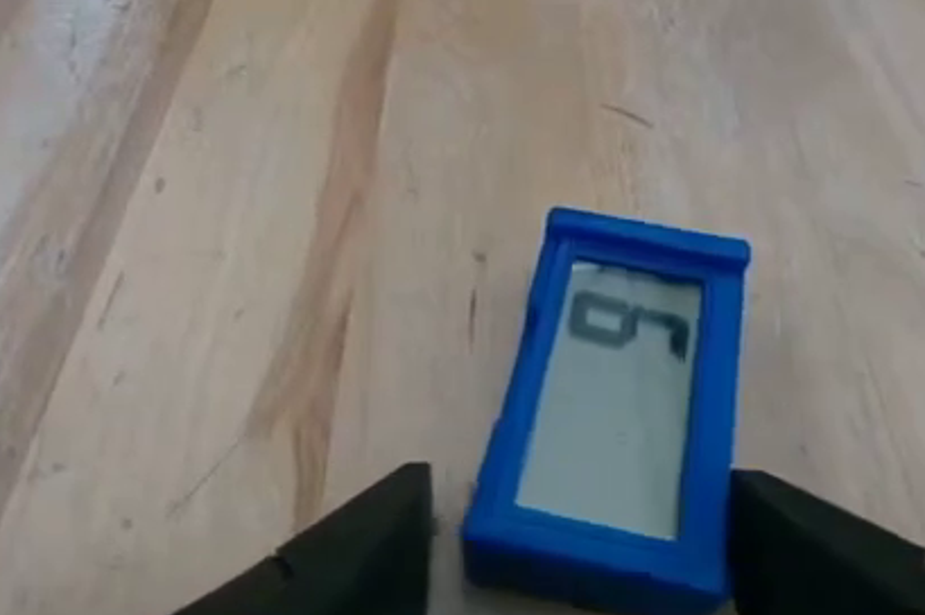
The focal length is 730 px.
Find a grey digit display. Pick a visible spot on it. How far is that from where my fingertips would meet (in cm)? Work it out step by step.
Where the fingertips would meet: pixel (575, 492), depth ≈ 10.9 cm
Grey digit display: pixel (607, 435), depth ≈ 9.5 cm
Ahead = object depth - fingertip depth = 9.5 - 10.9 = -1.4 cm
Right of the fingertips ≈ 0.3 cm
Down from the fingertips ≈ -1.0 cm
Total distance = sqrt(ahead^2 + right^2 + down^2) = sqrt((-1.4)^2 + 0.3^2 + (-1.0)^2) = 1.7 cm
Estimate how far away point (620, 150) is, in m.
0.140
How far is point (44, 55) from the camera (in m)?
0.139
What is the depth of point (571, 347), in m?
0.101
